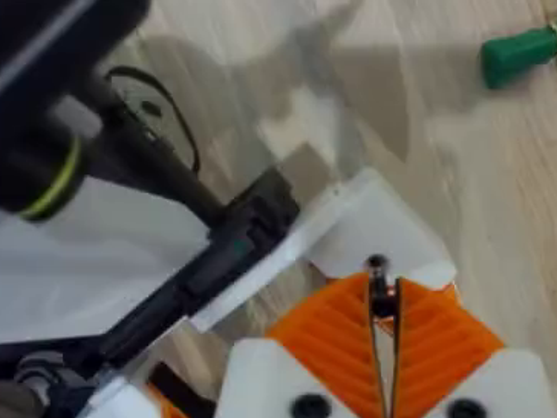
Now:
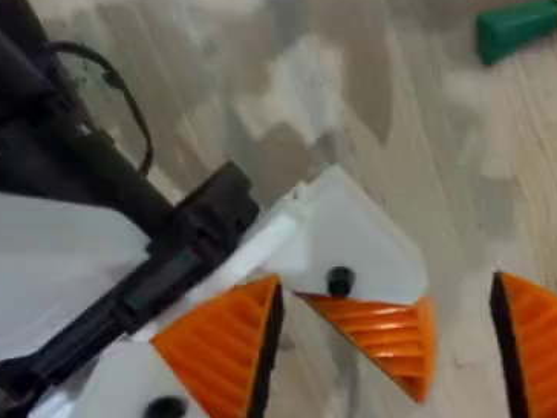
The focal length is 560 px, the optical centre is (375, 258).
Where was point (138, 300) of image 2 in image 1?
[199, 285]
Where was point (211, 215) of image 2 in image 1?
[264, 206]
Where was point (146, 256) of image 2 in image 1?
[207, 243]
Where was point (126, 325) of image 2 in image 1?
[187, 308]
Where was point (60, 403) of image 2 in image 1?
[119, 387]
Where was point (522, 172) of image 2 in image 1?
[527, 187]
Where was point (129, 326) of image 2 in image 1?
[189, 310]
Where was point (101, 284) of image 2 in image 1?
[171, 267]
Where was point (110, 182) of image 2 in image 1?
[174, 181]
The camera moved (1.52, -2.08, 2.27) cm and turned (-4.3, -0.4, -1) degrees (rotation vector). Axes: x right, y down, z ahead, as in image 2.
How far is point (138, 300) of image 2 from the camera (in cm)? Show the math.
Match in image 1: (199, 285)
Lens distortion: small
With the camera's turn undone = (199, 285) rotated by (4.3, 0.4, 1) degrees = (203, 240)
Shift in x = 203 - 138 = 65 px
Pixels from centre = 203 - 375 = -172 px
Depth = (focal length * move right - pixels from centre * move ahead) / shift = (560 * 1.52 - (-172) * 2.27) / 65 = (851.2 - (-390.44)) / 65 = 1241.64 / 65 = 19.1 cm
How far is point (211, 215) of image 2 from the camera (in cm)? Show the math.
Match in image 1: (264, 206)
Lens distortion: small
With the camera's turn undone = (264, 206) rotated by (4.3, 0.4, 1) degrees = (268, 161)
Shift in x = 268 - 211 = 57 px
Pixels from centre = 268 - 375 = -107 px
Depth = (focal length * move right - pixels from centre * move ahead) / shift = (560 * 1.52 - (-107) * 2.27) / 57 = (851.2 - (-242.89)) / 57 = 1094.09 / 57 = 19.2 cm
